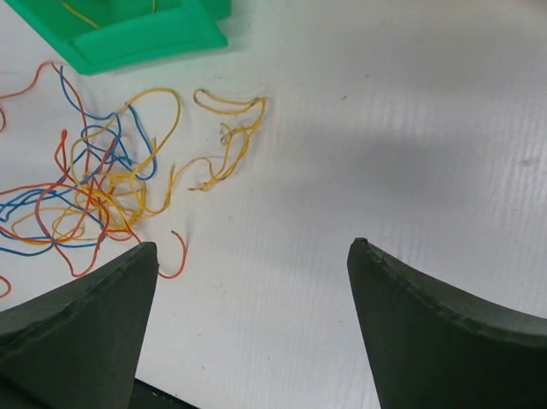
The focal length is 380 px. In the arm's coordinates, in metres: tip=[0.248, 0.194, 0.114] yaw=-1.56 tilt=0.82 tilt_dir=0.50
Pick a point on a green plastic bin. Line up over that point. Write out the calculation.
Green plastic bin: at (139, 35)
Spot straight below the gripper: (323, 198)
Gap right in the image ~ -0.103 m
Gap up in the image ~ 0.098 m
Image right, in the arm's axes = (cos(yaw), sin(yaw)) = (cos(-1.56), sin(-1.56)) = (0.011, -1.000)
Image up, in the arm's axes = (-sin(yaw), cos(yaw)) = (1.000, 0.011)
Move = gap right * image right + gap up * image up = -0.103 * (0.011, -1.000) + 0.098 * (1.000, 0.011) = (0.097, 0.104) m
New position = tip + move = (0.248, 0.194) + (0.097, 0.104) = (0.345, 0.298) m
Distance to move = sqrt(0.097**2 + 0.104**2) = 0.142 m
Lined up before the move (within 0.02 m)? 0.142 >= 0.02, so no
